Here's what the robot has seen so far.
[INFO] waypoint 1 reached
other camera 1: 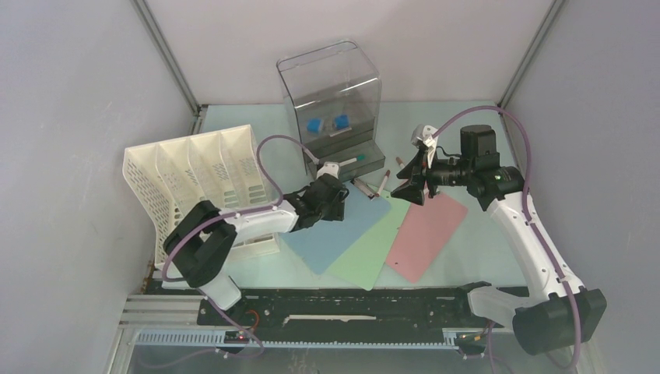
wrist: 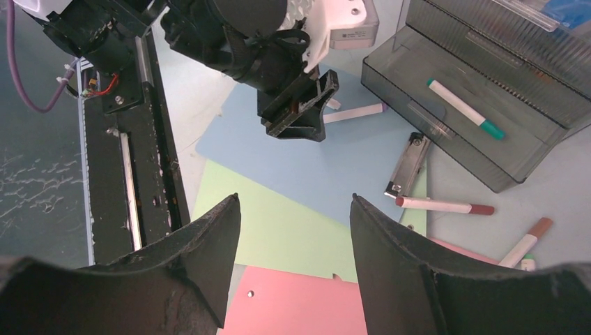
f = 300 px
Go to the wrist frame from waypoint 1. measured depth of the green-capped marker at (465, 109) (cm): 40.2
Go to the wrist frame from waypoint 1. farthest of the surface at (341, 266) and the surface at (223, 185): surface at (223, 185)
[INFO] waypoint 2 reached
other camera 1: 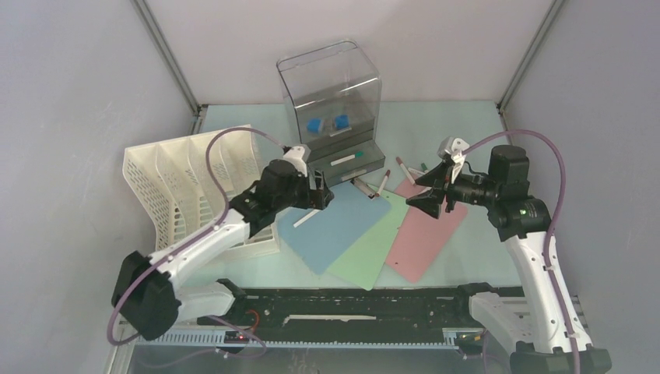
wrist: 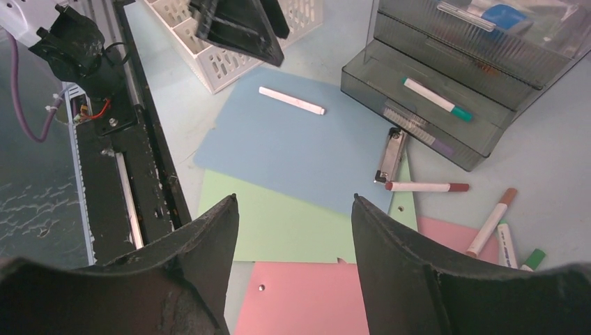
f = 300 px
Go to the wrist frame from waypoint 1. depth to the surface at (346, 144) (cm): 42.2
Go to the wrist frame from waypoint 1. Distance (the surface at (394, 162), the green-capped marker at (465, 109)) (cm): 12.0
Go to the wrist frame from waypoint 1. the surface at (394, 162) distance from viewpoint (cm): 40.2
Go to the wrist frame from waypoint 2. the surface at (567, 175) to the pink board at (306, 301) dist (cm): 40.8
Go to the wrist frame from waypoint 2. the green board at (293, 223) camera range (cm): 42.1
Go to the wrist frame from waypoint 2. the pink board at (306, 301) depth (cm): 38.0
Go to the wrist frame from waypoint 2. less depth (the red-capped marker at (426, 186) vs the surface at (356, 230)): surface at (356, 230)
